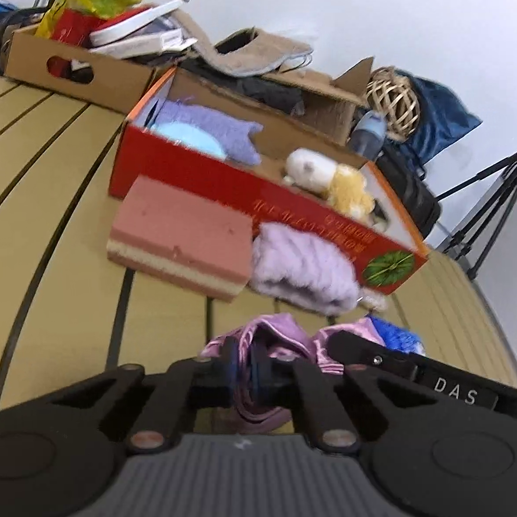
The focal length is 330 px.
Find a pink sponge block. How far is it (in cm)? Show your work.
Pixel: (181, 239)
Endpoints: (116, 214), (252, 264)
Size in the image = √((252 − 116)² + (264 − 214)²) = 145 px
Physical size ≈ 10.0 cm
Distance from the camera = focal length × physical size ÷ size in the image = 330 × 10.0 ÷ 145 = 22.8 cm
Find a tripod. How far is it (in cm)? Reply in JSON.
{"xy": [510, 182], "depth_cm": 80.1}
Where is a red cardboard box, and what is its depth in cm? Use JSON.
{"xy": [203, 177], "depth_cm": 24.7}
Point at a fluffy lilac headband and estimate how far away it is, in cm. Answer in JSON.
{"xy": [304, 269], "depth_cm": 24.7}
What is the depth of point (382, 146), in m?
0.647
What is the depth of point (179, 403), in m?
0.072
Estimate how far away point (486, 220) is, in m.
0.984
